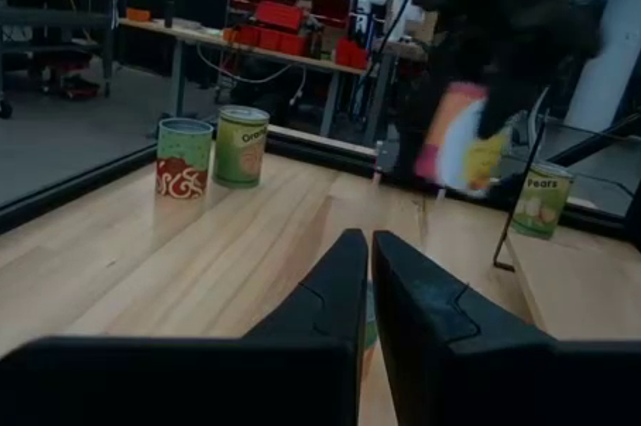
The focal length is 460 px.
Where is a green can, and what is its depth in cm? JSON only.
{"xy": [549, 179], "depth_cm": 64.2}
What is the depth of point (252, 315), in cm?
38.1
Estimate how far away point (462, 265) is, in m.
0.54
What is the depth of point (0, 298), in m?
0.34
